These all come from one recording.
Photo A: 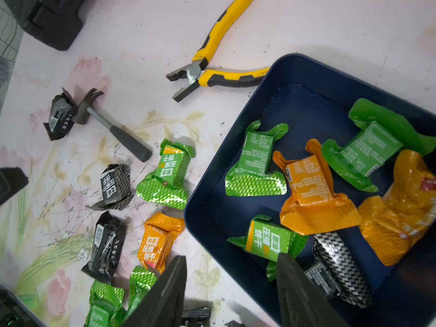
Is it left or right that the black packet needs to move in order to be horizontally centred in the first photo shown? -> Right
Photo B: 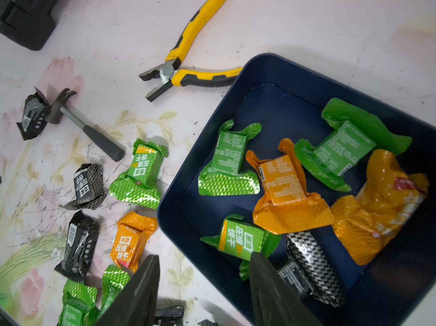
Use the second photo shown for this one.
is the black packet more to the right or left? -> Left
